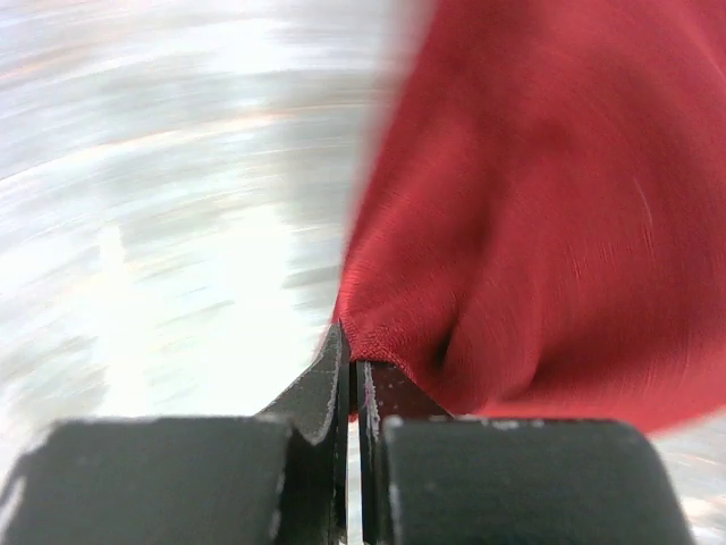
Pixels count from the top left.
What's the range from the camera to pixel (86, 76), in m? about 0.221 m
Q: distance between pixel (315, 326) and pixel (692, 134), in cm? about 18.8 cm
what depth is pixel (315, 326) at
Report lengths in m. about 0.233 m
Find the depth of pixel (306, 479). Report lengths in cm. about 4.8 cm
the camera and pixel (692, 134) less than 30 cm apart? yes
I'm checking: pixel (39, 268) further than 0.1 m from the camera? yes
